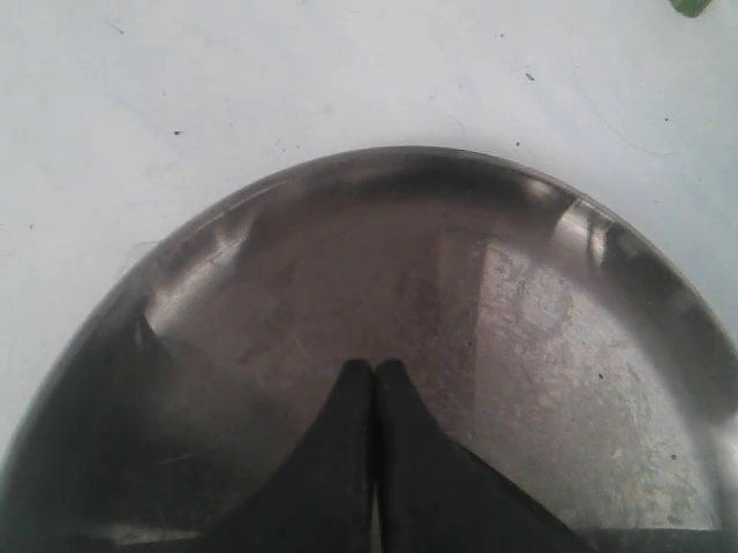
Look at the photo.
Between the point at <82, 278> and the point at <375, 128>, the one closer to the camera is the point at <82, 278>.
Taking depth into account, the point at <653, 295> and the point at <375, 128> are 5 inches apart.
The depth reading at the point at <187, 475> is 6 inches.
